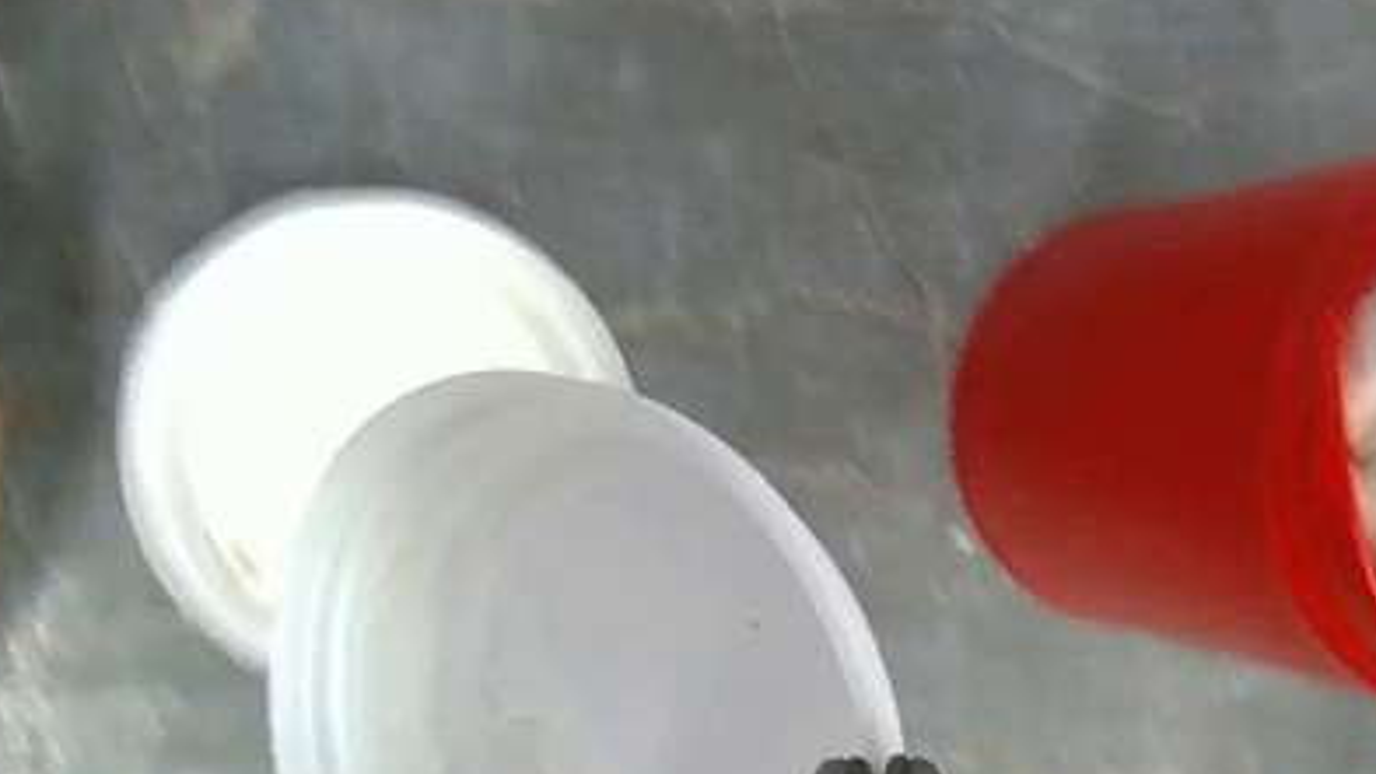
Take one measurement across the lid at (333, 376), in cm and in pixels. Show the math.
Physical size ≈ 8.6 cm
Edge pixels: (134, 530), (517, 235)
Size in the image = √((517 - 134)² + (530 - 235)²) = 483 px
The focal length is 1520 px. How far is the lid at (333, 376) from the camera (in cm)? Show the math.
Distance from the camera = focal length × physical size / size in the image = 1520 × 8.6 / 483 = 27.1 cm
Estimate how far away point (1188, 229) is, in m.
0.300
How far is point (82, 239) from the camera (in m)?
0.297
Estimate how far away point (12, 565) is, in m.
0.300
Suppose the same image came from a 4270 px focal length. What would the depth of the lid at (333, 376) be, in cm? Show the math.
Distance from the camera = focal length × physical size / size in the image = 4270 × 8.6 / 483 = 76.0 cm
